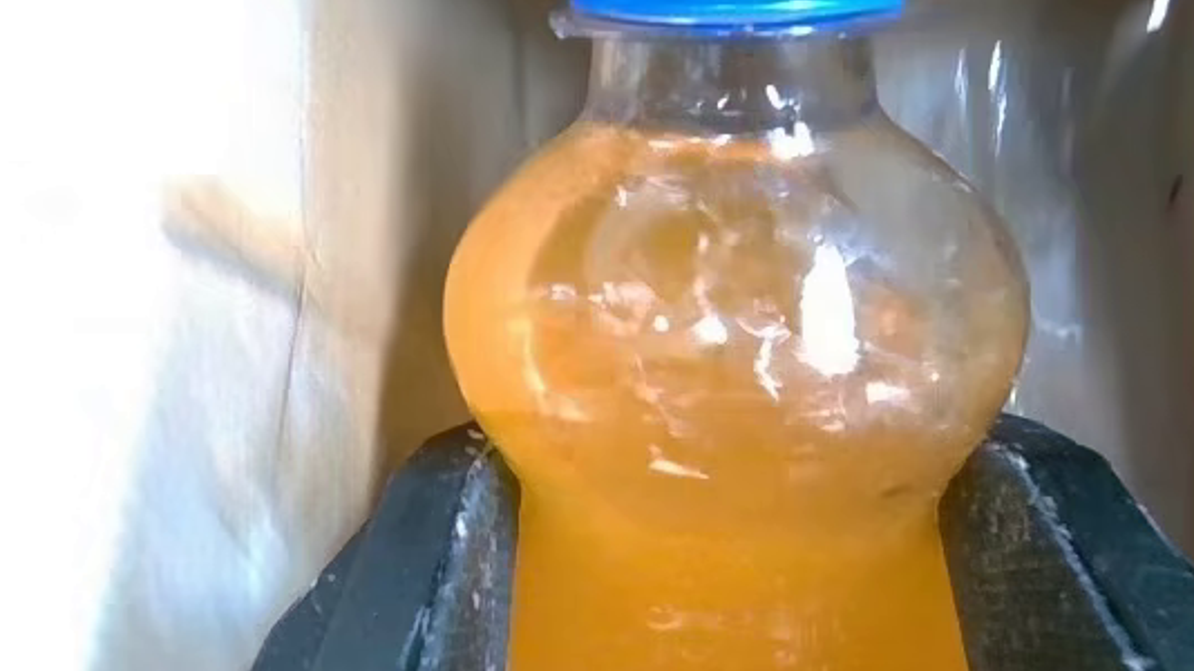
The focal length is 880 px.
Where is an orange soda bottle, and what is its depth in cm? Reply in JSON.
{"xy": [738, 314], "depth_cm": 7.5}
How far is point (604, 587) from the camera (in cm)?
8.9
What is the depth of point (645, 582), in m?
0.087
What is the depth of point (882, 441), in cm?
7.8
